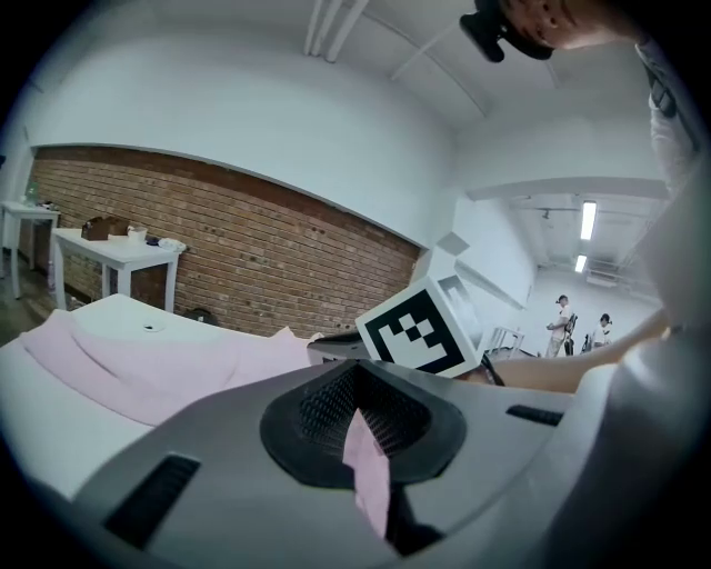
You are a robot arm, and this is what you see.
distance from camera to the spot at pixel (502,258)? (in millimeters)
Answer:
2556 millimeters
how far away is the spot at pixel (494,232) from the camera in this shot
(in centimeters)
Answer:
229.5 centimeters
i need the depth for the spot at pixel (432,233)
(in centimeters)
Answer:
164.5 centimeters
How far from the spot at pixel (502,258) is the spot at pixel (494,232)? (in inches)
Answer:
24.9 inches
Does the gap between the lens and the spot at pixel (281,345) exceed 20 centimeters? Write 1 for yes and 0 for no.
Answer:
1
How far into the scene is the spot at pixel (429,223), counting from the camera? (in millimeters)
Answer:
1612 millimeters
